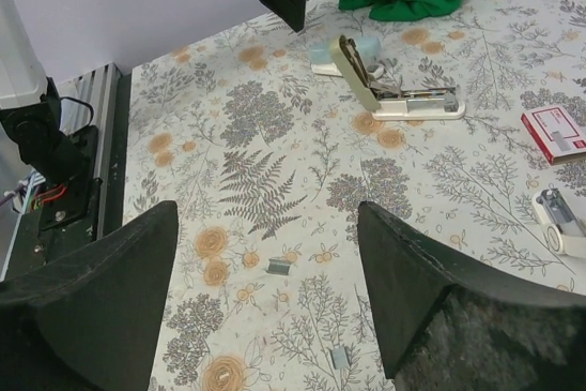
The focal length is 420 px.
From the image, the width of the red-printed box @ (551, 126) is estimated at 4.4 centimetres.
